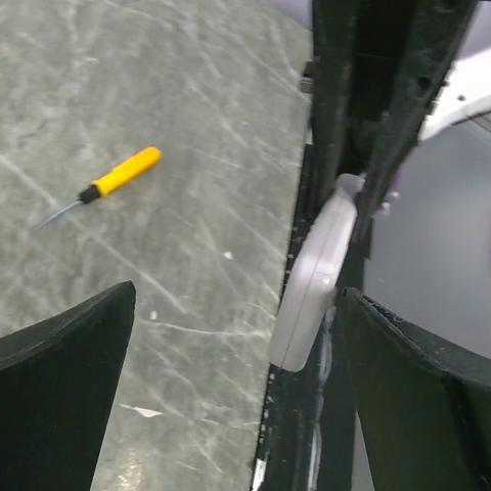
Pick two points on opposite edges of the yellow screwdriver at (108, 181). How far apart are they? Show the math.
True span ≈ 14.3 cm
Endpoints: (37, 228), (158, 150)
Span in pixels = sqrt((158 - 37)^2 + (228 - 150)^2) = 144 px
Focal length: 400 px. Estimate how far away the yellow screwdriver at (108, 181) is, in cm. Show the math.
Distance from the camera = focal length * true span / span in pixels = 400 * 14.3 / 144 = 39.7 cm
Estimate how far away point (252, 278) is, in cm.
45.1
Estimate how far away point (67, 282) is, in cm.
35.9
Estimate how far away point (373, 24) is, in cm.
17.4
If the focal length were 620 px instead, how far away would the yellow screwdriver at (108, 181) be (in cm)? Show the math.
Distance from the camera = focal length * true span / span in pixels = 620 * 14.3 / 144 = 61.6 cm
